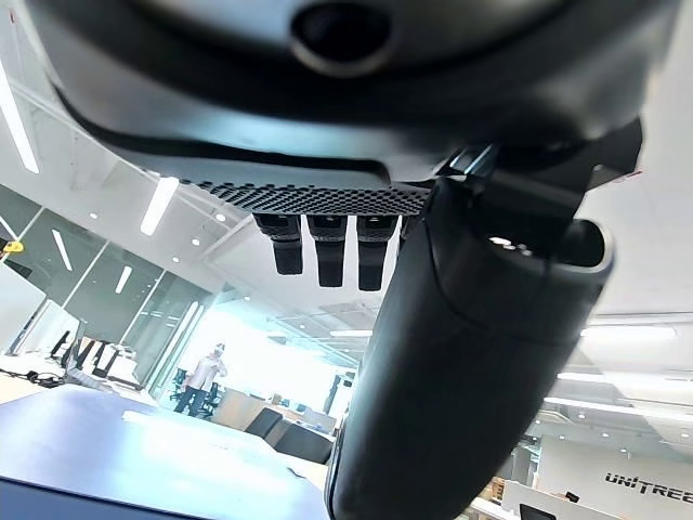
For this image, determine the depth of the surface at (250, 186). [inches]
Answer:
3.2 inches
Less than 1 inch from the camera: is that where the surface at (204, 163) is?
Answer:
no
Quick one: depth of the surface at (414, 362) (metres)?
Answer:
0.062 metres
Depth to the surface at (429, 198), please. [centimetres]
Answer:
6.6 centimetres
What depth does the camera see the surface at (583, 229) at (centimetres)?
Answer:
5.4 centimetres
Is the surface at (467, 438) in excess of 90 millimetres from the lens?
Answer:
no
